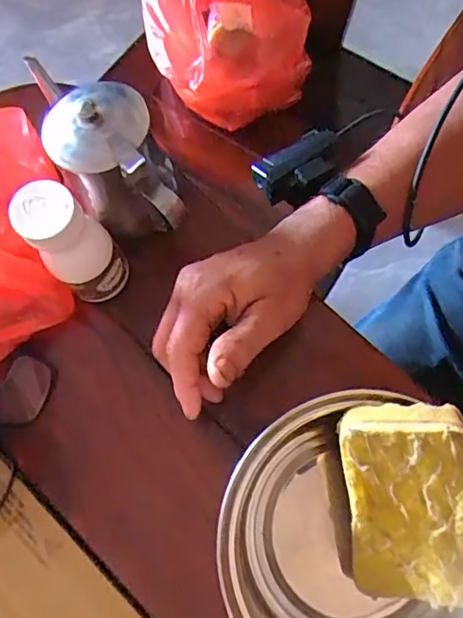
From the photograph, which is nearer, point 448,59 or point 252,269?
point 252,269

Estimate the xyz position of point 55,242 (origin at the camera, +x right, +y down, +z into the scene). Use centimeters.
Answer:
(-11.3, -4.2, 34.6)

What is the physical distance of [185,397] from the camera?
34.7 cm

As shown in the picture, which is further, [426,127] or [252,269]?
[426,127]

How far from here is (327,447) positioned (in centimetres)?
35.8

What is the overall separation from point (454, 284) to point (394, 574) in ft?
1.188

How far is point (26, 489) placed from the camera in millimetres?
389

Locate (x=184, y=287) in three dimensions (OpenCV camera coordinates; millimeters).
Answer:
(-30, -14, 349)

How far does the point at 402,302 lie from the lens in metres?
0.594

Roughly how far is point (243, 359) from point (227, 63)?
469 mm

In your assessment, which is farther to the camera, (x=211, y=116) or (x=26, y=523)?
(x=211, y=116)

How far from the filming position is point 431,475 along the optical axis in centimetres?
27.2

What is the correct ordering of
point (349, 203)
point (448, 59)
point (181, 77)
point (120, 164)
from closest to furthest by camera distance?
point (120, 164) < point (349, 203) < point (448, 59) < point (181, 77)

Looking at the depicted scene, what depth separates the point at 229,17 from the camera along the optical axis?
0.634 m

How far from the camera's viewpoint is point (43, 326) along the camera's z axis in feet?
1.353

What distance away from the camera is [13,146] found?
0.432 m

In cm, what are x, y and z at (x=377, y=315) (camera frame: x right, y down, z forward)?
(17.1, 0.8, 60.5)

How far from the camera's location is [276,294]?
34.3cm

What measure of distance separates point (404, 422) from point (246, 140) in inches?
23.22

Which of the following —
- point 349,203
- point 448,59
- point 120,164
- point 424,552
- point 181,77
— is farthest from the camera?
point 181,77

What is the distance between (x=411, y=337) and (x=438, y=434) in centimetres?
31.3

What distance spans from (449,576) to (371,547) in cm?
4.4

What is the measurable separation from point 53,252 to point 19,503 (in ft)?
0.606
